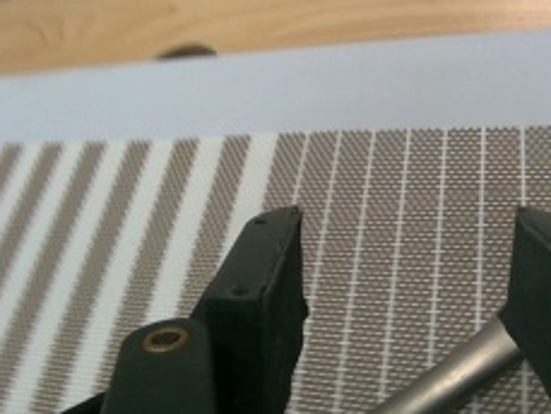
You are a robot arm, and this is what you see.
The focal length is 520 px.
- how far away is the metal utensil handle located at [455, 379] from point [532, 340]
In cm, please.
- 5.4 cm
- For this image, determine the depth of the metal utensil handle located at [455, 379]. In cm, please.
- 13.4 cm
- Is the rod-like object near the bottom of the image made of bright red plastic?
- No, it is silver-grey and appears to be metal.
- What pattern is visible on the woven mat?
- Brown and white stripes of varying width.
- Can you tell me which is farther away, point [532, 340] or point [174, 126]?
- point [174, 126]
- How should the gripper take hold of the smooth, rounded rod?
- Close the jaws firmly across its shaft.
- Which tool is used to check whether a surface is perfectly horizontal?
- A spirit level.
- Who's farther from the camera here, the striped placemat located at [431, 172] or point [8, 208]?
- point [8, 208]
